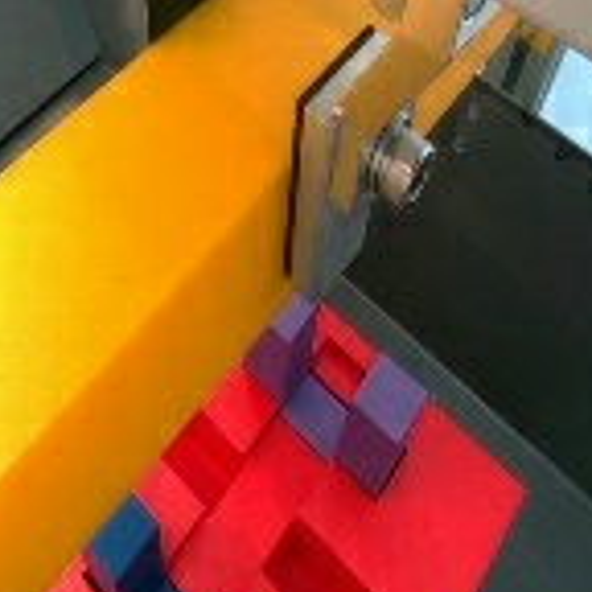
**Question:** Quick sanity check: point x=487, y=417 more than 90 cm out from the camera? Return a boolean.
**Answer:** false

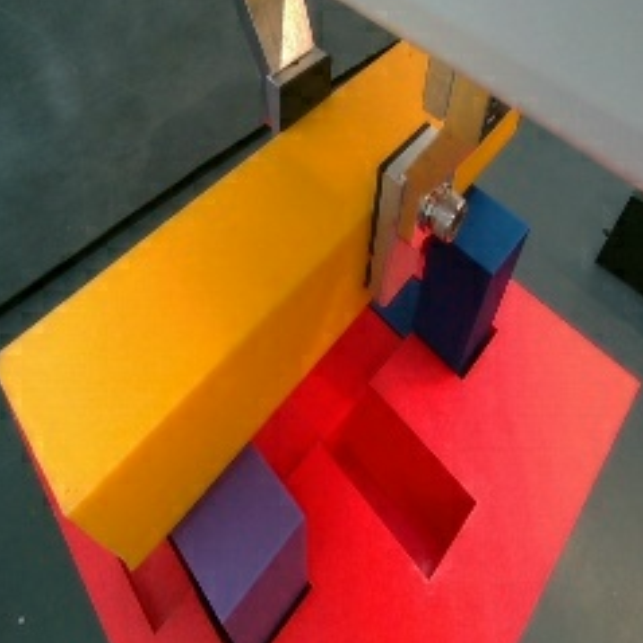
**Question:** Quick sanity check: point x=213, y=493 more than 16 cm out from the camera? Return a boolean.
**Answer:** false

